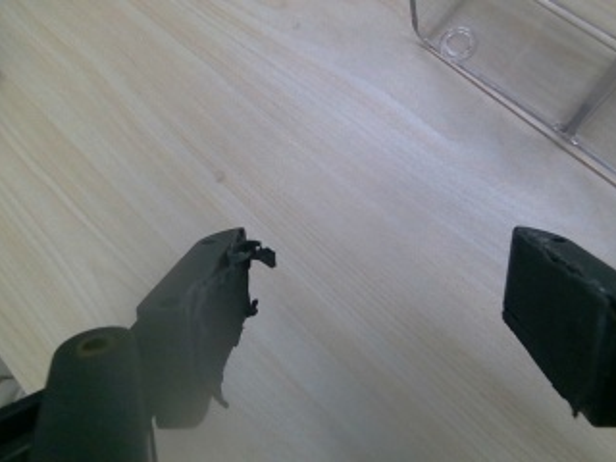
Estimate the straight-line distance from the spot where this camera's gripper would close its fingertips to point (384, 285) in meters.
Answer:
0.07

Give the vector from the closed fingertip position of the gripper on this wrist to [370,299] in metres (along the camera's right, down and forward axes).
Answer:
(0.009, 0.023, 0.069)

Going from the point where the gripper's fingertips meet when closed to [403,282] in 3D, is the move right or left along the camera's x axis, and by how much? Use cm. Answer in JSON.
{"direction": "right", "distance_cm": 2.3}

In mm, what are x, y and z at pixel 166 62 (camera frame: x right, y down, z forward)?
(-76, -91, 233)

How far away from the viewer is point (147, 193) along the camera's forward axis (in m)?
0.22

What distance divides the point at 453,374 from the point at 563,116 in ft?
0.38

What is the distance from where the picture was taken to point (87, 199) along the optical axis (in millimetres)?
236

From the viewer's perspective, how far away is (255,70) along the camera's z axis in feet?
0.70

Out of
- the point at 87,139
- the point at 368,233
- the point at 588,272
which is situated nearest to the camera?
the point at 588,272

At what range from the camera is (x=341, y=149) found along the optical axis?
0.635 ft

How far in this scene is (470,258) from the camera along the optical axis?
0.17 m

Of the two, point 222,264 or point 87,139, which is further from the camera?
point 87,139

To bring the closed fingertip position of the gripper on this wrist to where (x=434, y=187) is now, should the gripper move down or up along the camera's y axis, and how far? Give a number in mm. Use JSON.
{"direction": "up", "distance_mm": 25}

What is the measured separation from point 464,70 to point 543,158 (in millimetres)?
52

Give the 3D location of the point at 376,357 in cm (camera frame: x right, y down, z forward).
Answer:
(2.9, 5.4, 17.6)

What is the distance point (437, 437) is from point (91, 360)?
14.5 centimetres

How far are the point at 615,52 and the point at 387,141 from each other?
0.327 feet

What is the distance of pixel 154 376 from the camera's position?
7.2 cm

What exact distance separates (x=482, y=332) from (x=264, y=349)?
9.5cm

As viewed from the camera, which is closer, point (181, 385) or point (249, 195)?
point (181, 385)

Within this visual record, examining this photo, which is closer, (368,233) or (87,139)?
(368,233)

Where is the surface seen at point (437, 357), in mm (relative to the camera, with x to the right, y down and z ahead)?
(53, 52, 168)

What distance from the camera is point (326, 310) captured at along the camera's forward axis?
7.30 inches

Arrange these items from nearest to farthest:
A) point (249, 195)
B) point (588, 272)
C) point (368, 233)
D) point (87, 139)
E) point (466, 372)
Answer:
1. point (588, 272)
2. point (466, 372)
3. point (368, 233)
4. point (249, 195)
5. point (87, 139)

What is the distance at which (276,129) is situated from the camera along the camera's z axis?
0.21 metres

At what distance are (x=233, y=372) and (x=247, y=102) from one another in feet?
0.43

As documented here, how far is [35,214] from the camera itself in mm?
246
